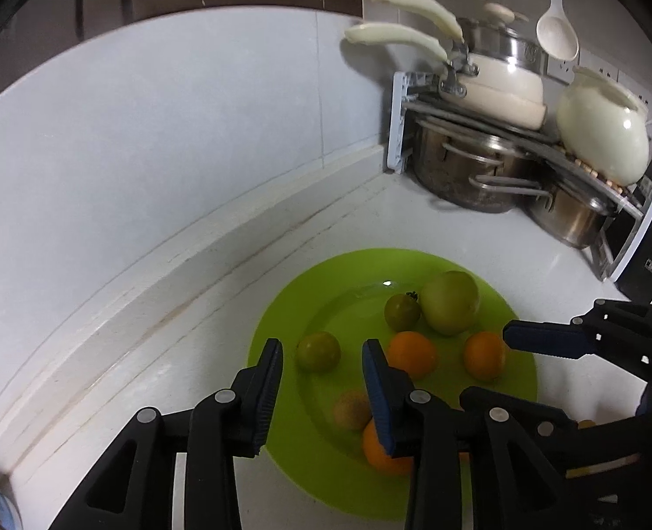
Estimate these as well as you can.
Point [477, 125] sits 26.7 centimeters from the camera.
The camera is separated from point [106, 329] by 16.9 centimeters.
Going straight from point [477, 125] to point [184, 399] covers 42.3 centimeters.
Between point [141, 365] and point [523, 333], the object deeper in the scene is point [141, 365].
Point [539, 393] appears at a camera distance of 15.3 centimeters.
